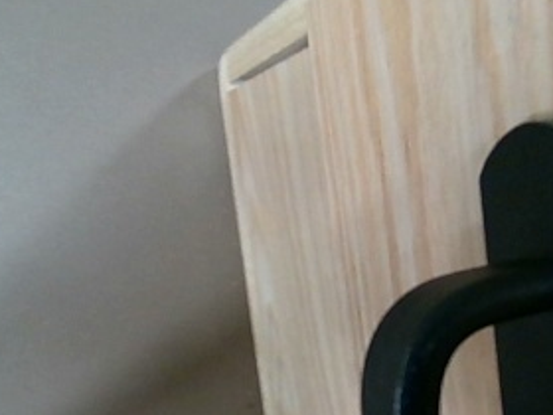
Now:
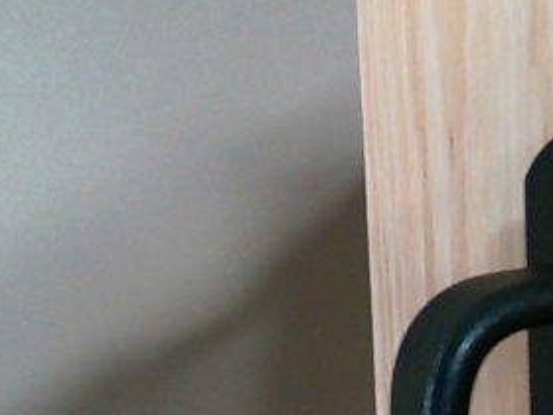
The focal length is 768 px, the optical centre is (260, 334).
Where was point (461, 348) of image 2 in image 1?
moved
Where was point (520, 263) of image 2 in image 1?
moved
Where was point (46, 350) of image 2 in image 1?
out of view
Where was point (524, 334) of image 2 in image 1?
moved
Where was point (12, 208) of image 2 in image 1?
out of view
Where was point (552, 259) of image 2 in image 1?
moved
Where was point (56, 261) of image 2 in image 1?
out of view
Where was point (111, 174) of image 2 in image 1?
out of view
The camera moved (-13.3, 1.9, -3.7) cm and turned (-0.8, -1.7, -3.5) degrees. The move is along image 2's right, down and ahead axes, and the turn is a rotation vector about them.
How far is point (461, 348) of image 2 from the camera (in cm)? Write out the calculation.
Match in image 1: it moved, so can't triangulate
Depth by eye ≈ 10.7 cm
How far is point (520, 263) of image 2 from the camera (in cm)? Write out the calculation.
Match in image 1: it moved, so can't triangulate
Depth by eye ≈ 13.8 cm
